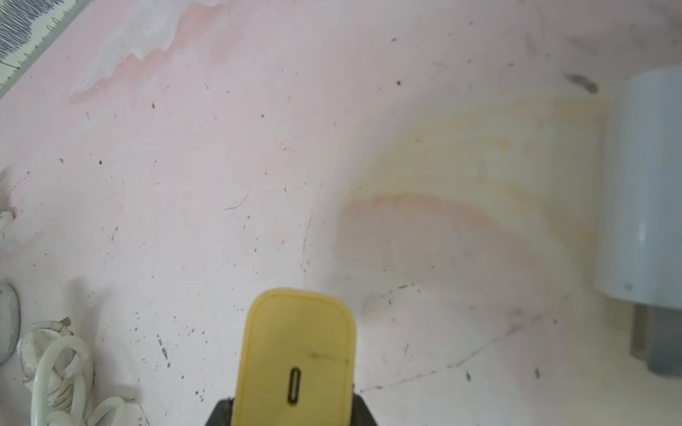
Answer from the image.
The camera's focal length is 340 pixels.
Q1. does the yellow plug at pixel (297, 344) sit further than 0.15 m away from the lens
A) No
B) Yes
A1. A

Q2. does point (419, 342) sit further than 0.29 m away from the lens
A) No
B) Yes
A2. A

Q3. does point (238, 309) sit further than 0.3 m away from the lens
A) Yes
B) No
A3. B

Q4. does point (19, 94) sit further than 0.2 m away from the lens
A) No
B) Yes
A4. B

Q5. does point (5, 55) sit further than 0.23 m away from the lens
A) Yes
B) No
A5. A

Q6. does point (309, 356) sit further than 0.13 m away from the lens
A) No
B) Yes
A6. A

